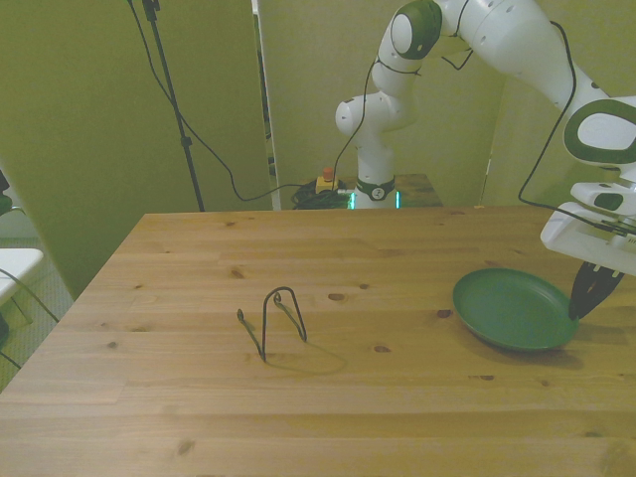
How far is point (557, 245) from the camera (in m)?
0.567
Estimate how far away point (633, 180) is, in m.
0.516
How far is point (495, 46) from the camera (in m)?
0.624
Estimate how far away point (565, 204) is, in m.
0.568
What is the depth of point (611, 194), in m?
0.516
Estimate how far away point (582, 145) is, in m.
0.542
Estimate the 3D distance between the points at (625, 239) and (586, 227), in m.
0.054
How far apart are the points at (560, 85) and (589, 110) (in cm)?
15.0
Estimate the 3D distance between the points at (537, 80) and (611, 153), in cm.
21.5
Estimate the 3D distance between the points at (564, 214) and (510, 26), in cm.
30.7
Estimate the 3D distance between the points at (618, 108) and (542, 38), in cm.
17.7
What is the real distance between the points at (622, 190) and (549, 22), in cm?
28.9
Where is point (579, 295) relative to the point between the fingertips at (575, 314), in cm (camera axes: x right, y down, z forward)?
-0.9, -3.4, -2.2
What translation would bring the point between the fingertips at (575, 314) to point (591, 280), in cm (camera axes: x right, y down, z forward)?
0.1, -5.8, -3.4
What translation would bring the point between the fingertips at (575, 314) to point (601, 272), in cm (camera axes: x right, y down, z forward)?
1.1, -7.1, -4.1
